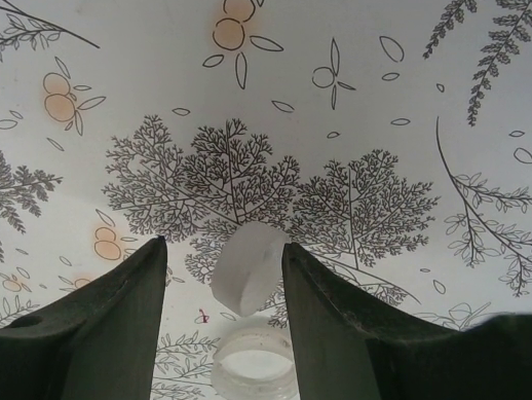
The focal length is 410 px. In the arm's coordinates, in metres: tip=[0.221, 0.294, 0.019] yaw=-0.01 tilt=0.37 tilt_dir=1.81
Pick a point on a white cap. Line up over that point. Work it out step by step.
White cap: pixel (251, 266)
Spot straight below the gripper: (224, 250)
Error right in the picture: about 0.010 m
Error up in the picture: about 0.000 m
Picture right, in the arm's axes = (cos(yaw), sin(yaw)) = (cos(-0.01), sin(-0.01)) = (1.000, -0.010)
Picture up, in the arm's axes = (-sin(yaw), cos(yaw)) = (0.010, 1.000)
Move = error right * picture right + error up * picture up = 0.010 * (1.000, -0.010) + 0.000 * (0.010, 1.000) = (0.010, 0.000) m
Target = tip + move = (0.221, 0.294) + (0.010, 0.000) = (0.231, 0.294) m
Length of the move = sqrt(0.010^2 + 0.000^2) = 0.010 m
Lined up before the move (within 0.02 m)? 0.010 < 0.02, so yes
